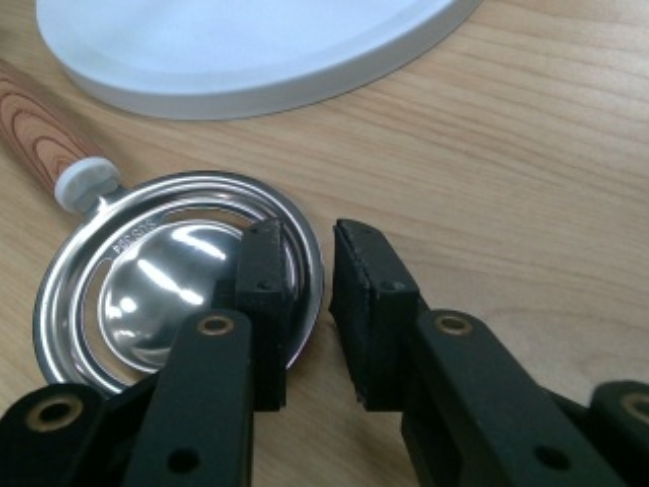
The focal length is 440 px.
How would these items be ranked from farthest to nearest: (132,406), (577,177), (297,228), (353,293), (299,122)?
(299,122) > (577,177) > (297,228) > (353,293) > (132,406)

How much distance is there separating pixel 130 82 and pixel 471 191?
4.70 inches

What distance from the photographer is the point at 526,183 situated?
12.5cm

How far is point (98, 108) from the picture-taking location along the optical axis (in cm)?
16.2

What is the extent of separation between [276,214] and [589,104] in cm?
9.8

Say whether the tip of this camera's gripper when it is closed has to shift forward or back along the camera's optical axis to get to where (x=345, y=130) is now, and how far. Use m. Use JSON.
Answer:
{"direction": "forward", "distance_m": 0.029}

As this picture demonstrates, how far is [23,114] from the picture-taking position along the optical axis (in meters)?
0.14

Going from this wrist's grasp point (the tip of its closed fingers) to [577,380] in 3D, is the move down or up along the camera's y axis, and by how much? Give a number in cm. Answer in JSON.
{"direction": "down", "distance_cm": 2.3}

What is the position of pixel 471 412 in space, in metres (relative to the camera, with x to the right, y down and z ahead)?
(0.017, 0.020, 0.053)

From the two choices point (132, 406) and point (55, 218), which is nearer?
point (132, 406)

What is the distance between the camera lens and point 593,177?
0.405 ft

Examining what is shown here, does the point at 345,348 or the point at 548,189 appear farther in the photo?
the point at 548,189

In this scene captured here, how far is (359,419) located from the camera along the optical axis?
10.2cm

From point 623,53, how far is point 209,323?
0.15m

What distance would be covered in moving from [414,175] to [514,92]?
4.3 centimetres

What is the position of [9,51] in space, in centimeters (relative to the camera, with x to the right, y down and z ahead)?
(-14.6, -8.9, 19.0)

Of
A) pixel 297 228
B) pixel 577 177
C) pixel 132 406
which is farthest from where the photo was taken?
pixel 577 177

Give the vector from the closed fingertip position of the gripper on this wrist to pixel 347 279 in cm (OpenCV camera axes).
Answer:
(0.6, 0.0, -2.8)

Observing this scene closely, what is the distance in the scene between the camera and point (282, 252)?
0.09 meters

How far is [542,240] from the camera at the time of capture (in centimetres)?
11.7

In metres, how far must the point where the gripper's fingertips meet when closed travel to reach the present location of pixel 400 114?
0.06

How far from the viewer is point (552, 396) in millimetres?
64

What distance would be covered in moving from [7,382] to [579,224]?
158 mm

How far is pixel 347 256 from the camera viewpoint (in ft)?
0.28

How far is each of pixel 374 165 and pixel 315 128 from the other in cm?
2.5

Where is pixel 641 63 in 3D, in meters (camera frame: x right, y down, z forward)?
(0.094, -0.053, 0.140)

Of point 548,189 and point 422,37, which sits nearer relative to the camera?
point 548,189
